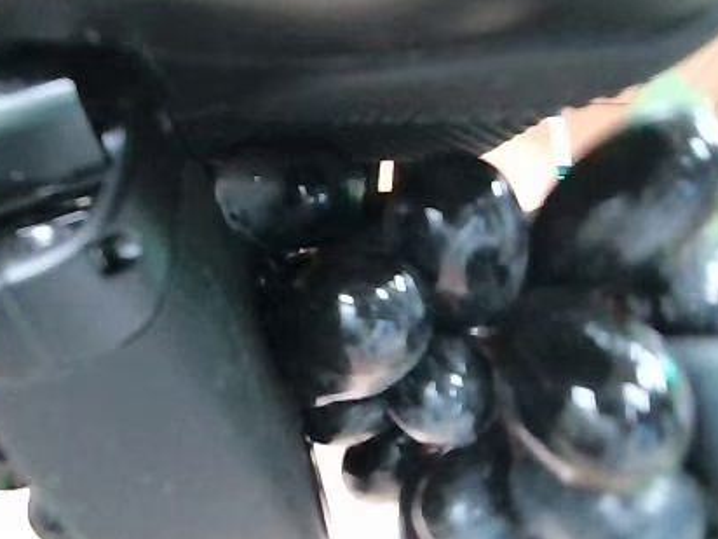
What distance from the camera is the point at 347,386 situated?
72 millimetres

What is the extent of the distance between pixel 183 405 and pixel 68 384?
0.013 m

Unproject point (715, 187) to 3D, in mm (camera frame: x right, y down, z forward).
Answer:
(47, -11, 78)

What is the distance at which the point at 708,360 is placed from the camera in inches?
3.06

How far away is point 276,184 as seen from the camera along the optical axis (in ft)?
0.234

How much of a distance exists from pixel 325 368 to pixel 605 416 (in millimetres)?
34

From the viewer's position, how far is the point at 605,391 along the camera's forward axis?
66 millimetres

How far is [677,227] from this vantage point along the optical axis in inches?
3.08

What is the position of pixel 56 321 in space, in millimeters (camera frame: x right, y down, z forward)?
(-30, 5, 47)

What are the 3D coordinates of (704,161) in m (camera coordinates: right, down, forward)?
(0.044, -0.014, 0.077)

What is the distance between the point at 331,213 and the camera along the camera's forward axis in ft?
0.244

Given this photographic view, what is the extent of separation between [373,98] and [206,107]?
19mm

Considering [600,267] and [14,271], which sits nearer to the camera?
[14,271]

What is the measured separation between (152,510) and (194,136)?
5.0cm

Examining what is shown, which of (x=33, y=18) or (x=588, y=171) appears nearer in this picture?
(x=33, y=18)

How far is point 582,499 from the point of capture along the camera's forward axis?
0.233 ft

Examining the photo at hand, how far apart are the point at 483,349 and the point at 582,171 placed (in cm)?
3.0

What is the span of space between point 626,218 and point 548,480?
3.7cm

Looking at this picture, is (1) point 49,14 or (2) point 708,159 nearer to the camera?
(1) point 49,14

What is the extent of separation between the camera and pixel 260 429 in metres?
0.067

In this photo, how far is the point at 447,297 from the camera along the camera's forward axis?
75 millimetres
